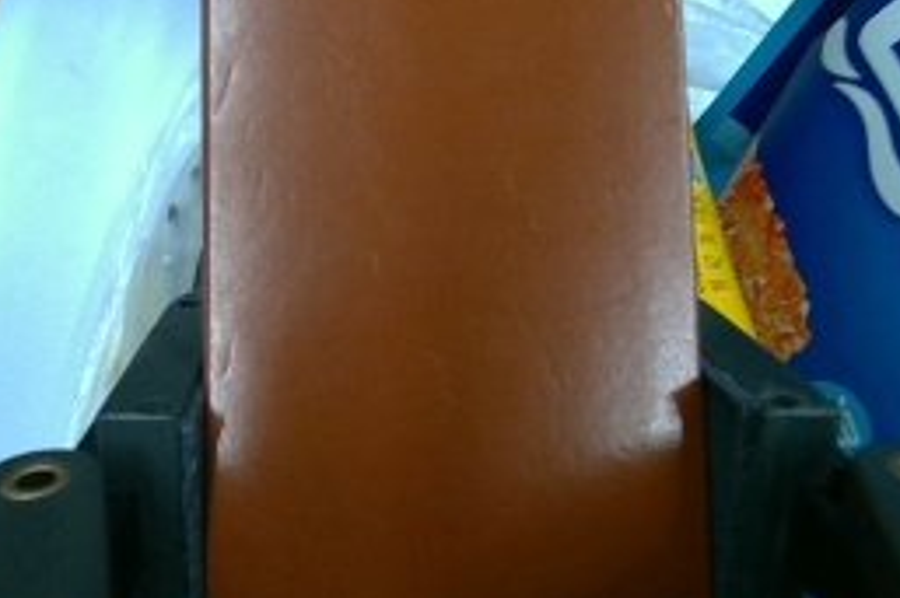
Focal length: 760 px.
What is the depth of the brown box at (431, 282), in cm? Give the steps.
Actual size ≈ 4.9 cm
Edges: (207, 284), (691, 281)
Size in the image = sqrt((691 - 207)^2 + (284 - 281)^2) = 484 px
Distance = focal length * actual size / size in the image = 760 * 4.9 / 484 = 7.7 cm
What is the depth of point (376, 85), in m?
0.077
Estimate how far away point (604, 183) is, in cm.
7.7
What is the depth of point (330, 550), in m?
0.075
